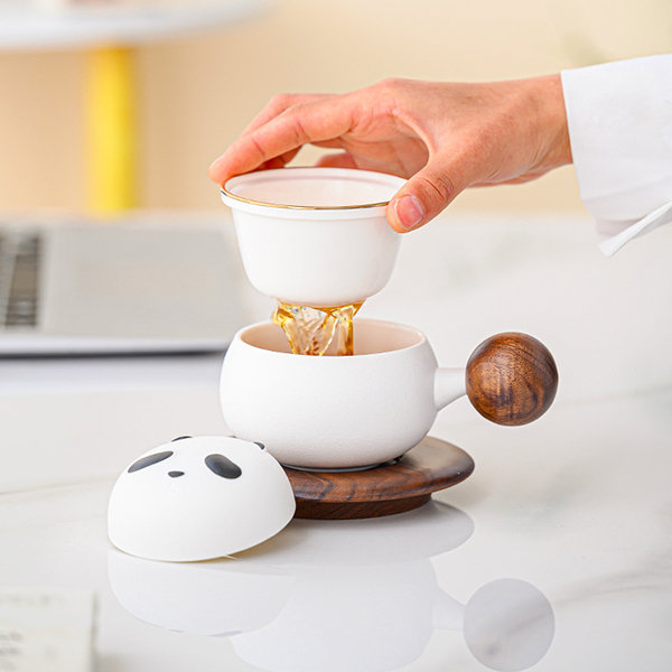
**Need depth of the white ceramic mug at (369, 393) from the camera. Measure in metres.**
About 0.740 metres

